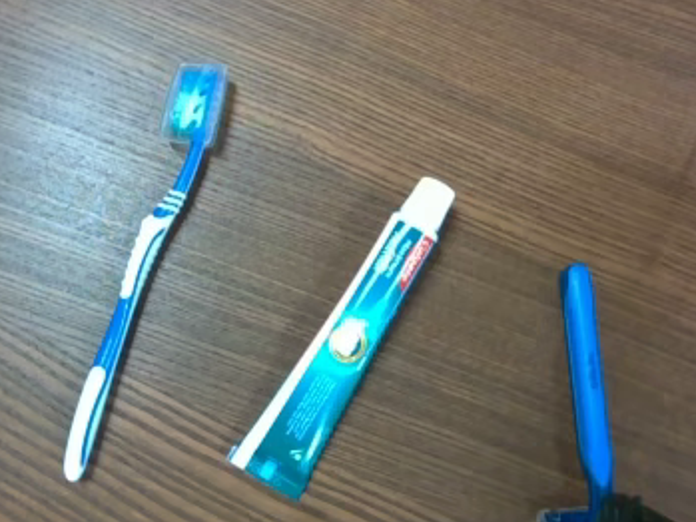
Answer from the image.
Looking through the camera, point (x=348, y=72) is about 12 in away.
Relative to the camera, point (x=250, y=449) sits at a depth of 10 in.
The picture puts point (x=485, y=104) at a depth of 12 in.
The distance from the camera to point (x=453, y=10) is 12 in.
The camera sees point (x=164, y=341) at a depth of 11 in.
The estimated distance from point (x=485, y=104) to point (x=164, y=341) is 7 in.
